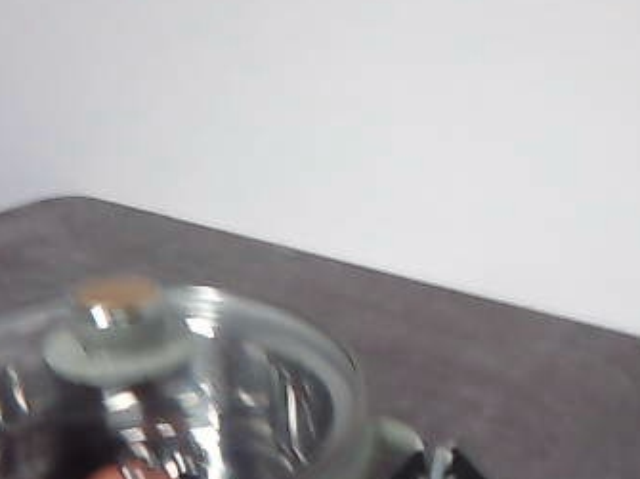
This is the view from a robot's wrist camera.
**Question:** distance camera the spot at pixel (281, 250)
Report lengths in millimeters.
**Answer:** 980

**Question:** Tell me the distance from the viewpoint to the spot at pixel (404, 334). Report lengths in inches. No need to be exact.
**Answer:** 31

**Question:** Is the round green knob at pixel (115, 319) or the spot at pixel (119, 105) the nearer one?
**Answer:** round green knob at pixel (115, 319)

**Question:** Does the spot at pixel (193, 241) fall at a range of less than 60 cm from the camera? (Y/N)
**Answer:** N

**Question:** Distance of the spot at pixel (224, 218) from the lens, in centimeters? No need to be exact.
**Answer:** 102

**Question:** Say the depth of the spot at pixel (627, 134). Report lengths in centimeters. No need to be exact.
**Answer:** 74

